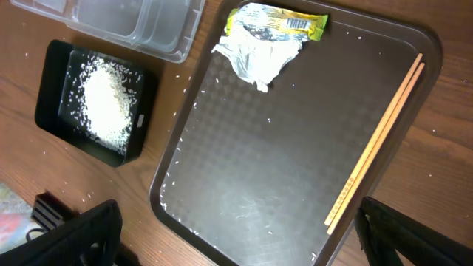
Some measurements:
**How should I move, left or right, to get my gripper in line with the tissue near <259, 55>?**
Right, I think.

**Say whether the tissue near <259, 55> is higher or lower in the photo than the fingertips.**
In the photo, the tissue near <259, 55> appears higher than the fingertips.

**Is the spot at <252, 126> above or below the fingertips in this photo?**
The spot at <252, 126> appears above the fingertips in the photo.

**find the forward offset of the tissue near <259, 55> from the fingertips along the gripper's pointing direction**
27.7 cm from the fingertips.

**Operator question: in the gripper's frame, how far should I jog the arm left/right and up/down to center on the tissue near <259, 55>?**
You'd move 3.2 cm right and 3.0 cm up.

